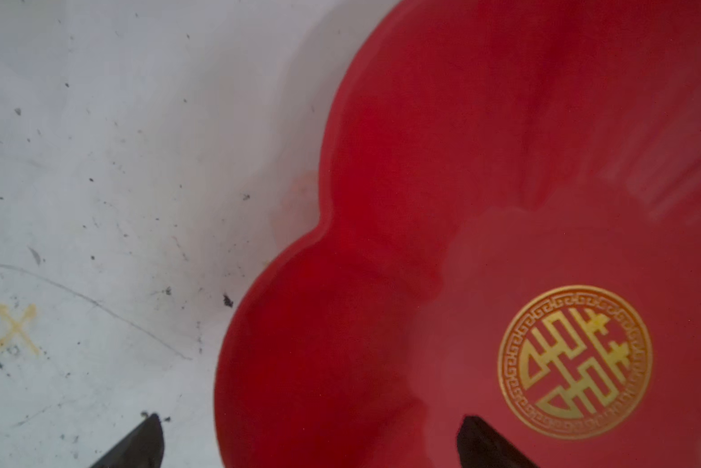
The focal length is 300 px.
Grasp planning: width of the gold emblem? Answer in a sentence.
It measures about 6.1cm.

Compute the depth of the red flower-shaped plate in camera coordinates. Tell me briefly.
11.1cm.

